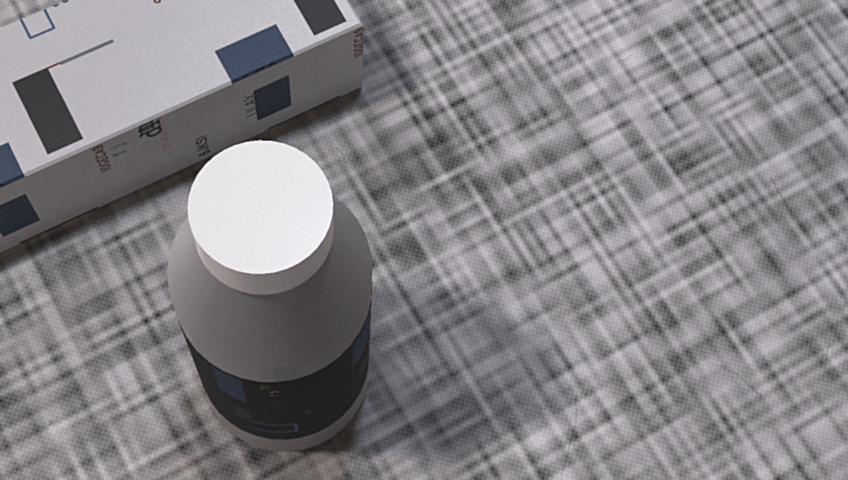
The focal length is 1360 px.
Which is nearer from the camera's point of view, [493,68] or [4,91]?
[4,91]

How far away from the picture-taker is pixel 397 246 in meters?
0.414

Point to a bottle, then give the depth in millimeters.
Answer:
(273, 296), 293 millimeters

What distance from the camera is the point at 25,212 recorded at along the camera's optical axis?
15.46 inches

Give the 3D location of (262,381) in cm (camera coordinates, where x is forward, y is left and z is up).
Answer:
(32.1, 3.8, -3.3)

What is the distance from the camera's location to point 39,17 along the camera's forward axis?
1.287 feet

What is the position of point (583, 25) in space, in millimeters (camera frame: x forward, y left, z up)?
(446, -52, 70)

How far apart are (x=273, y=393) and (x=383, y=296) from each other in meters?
0.084

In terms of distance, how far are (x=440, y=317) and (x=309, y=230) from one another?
13.1cm

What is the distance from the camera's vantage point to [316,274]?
0.296 meters

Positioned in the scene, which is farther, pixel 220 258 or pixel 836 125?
pixel 836 125

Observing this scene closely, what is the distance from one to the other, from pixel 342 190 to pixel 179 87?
6.2 centimetres

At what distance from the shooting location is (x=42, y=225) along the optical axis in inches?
15.94

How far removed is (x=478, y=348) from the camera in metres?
0.404

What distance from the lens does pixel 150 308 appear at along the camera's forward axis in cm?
40.3

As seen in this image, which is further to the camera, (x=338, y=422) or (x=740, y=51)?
(x=740, y=51)

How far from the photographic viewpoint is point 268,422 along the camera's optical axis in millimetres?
358

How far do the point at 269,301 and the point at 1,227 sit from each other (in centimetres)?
13.4
